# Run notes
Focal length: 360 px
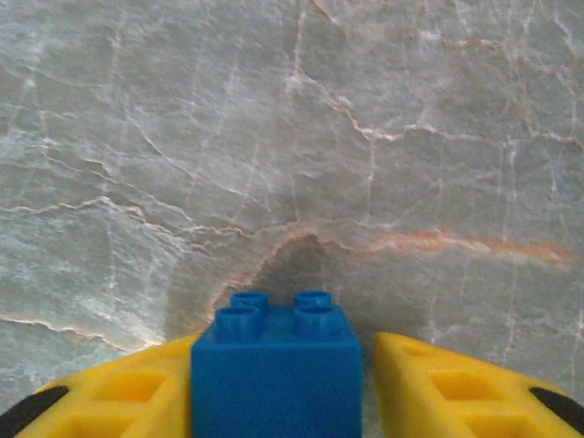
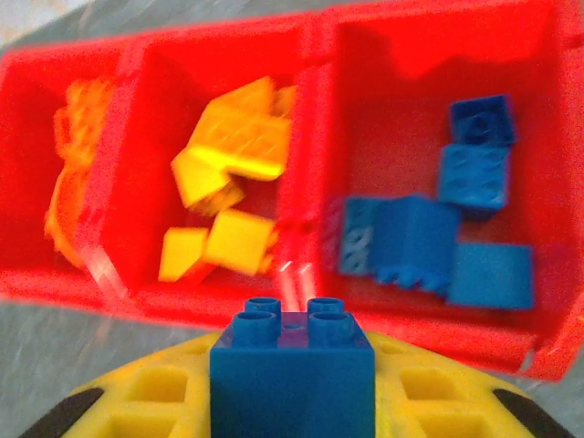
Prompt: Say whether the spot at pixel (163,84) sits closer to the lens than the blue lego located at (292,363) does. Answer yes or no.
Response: no

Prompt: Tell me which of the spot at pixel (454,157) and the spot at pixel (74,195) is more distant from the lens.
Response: the spot at pixel (74,195)

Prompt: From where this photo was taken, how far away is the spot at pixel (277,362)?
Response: 7.0 cm

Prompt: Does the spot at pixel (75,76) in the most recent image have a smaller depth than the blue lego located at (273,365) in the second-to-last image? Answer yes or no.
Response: no

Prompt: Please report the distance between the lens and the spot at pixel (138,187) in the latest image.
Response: 22.1 cm

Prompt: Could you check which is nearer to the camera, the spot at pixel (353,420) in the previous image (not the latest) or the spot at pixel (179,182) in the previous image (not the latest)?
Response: the spot at pixel (353,420) in the previous image (not the latest)

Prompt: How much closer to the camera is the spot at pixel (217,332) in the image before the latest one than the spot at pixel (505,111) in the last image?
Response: 13.2 cm

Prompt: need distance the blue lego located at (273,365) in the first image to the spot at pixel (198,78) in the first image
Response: 7.7 cm

